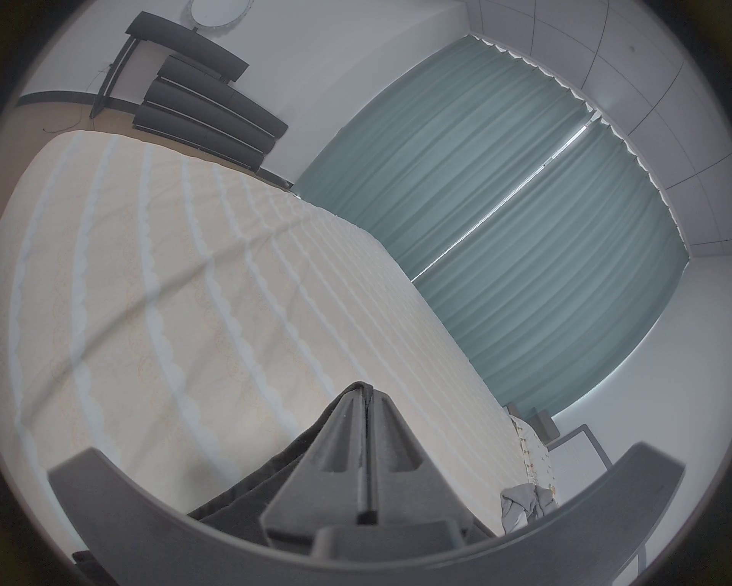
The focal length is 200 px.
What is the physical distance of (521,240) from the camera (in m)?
1.175

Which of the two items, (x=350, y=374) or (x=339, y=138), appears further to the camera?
(x=339, y=138)

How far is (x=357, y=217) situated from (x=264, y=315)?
5.368 ft

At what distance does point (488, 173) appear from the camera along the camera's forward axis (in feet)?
3.994

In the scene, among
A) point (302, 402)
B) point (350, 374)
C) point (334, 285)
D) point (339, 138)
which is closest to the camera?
point (302, 402)

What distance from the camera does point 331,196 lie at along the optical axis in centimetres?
180.0

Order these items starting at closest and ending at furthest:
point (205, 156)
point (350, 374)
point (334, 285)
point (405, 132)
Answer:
point (350, 374)
point (334, 285)
point (205, 156)
point (405, 132)

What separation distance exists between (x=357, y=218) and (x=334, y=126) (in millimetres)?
1029

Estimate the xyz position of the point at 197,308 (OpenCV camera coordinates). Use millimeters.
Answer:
(-171, 15, 164)

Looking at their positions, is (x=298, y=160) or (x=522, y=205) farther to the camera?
(x=298, y=160)

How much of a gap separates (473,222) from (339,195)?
3.974 ft

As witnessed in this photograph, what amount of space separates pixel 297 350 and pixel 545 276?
165.0cm

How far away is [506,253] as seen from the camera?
123.3 cm

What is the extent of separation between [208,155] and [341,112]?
1267 mm

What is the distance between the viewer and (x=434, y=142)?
1.354 meters

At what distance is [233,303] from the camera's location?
0.674ft

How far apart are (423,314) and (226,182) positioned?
88.9 cm

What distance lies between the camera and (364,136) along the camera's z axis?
62.66 inches

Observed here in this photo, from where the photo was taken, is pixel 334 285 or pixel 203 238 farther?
pixel 334 285

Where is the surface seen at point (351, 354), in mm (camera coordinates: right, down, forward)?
(-24, 102, 317)

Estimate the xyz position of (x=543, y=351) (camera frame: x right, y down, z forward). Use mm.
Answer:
(1345, 442, 1151)

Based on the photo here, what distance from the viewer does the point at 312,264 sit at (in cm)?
41.0

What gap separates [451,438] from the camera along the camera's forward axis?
0.366 metres
